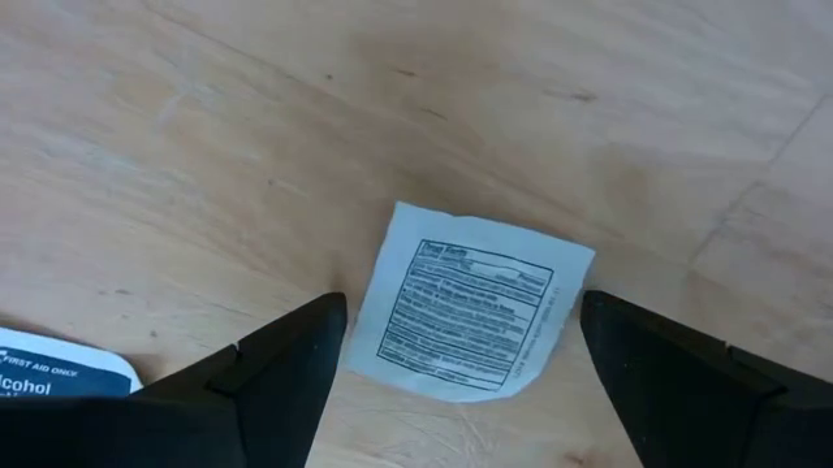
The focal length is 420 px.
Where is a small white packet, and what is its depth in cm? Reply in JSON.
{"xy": [473, 291], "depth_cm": 9.3}
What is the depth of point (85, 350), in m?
0.097
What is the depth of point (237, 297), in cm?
9.3
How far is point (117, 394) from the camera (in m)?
0.102
